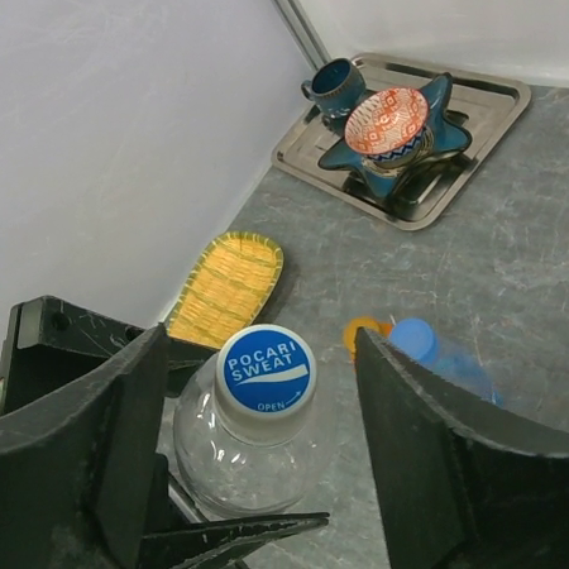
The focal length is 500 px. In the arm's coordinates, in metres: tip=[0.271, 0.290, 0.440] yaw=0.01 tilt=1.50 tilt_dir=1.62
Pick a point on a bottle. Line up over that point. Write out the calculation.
Bottle: pixel (254, 414)
Going straight down, the gripper lands at: (261, 338)
Error right in the image ≈ -0.001 m
Error up in the image ≈ -0.023 m
Image right, in the arm's axes = (cos(yaw), sin(yaw)) = (cos(0.01), sin(0.01)) = (1.000, 0.010)
Image up, in the arm's axes = (-sin(yaw), cos(yaw)) = (-0.010, 1.000)
Move = error right × image right + error up × image up = -0.001 × (1.000, 0.010) + (-0.023) × (-0.010, 1.000) = (-0.001, -0.023) m
Target = tip + move = (0.271, 0.290) + (-0.001, -0.023) = (0.270, 0.267) m
Length of the move = √((-0.001)² + (-0.023)²) = 0.023 m
Lined up to begin with (within 0.02 m)? 0.023 ≥ 0.02, so no
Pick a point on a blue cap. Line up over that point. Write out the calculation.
Blue cap: pixel (412, 334)
Going straight down, the gripper lands at: (261, 338)
Error right in the image ≈ 0.000 m
Error up in the image ≈ 0.092 m
Image right, in the arm's axes = (cos(yaw), sin(yaw)) = (cos(0.01), sin(0.01)) = (1.000, 0.010)
Image up, in the arm's axes = (-sin(yaw), cos(yaw)) = (-0.010, 1.000)
Move = error right × image right + error up × image up = 0.000 × (1.000, 0.010) + 0.092 × (-0.010, 1.000) = (-0.001, 0.092) m
Target = tip + move = (0.271, 0.290) + (-0.001, 0.092) = (0.270, 0.382) m
Length of the move = √((-0.001)² + 0.092²) = 0.092 m
Lined up to begin with (within 0.02 m)? 0.092 ≥ 0.02, so no
